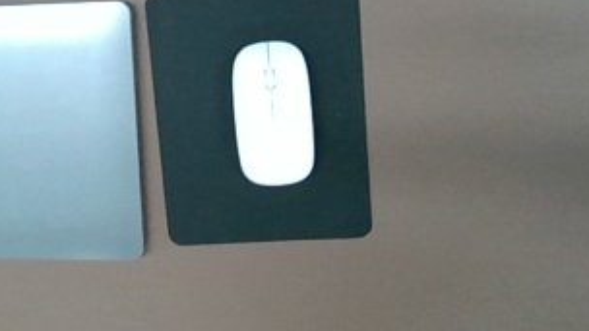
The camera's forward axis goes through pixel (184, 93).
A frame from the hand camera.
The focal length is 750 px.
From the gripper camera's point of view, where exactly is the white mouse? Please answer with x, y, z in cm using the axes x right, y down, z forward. (6.5, -0.7, 56.9)
